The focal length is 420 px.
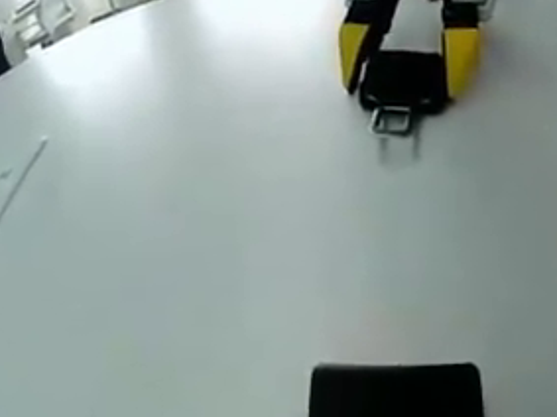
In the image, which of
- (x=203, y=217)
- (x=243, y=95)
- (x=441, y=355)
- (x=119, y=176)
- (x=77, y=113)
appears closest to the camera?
(x=441, y=355)

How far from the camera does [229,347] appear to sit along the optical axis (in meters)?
0.158

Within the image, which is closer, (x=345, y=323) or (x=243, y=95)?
(x=345, y=323)

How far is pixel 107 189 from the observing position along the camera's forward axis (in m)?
0.257

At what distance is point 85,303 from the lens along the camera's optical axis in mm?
196

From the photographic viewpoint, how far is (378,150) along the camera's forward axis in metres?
0.219

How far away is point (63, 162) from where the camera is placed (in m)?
0.306

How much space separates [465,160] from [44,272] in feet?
0.806

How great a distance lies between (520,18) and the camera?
34.1cm

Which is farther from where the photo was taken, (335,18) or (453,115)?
(335,18)

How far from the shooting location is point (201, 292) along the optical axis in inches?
7.10

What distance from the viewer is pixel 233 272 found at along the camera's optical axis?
184 mm

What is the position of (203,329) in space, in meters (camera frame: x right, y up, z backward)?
(-0.032, -0.048, -0.167)

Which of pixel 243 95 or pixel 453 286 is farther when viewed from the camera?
pixel 243 95

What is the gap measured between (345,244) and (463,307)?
5.8cm

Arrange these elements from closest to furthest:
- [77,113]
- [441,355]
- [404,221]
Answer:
[441,355] < [404,221] < [77,113]

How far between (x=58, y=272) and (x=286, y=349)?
0.151 m

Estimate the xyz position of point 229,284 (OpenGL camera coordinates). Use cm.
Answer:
(-2.2, -3.2, -18.0)

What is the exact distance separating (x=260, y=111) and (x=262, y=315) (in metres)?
0.153

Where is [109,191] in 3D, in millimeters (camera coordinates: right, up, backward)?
(-110, 16, -255)

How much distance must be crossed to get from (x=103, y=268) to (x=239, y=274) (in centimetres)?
8.2

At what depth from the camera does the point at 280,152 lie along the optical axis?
0.774 ft

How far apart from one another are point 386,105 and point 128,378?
19.3 cm
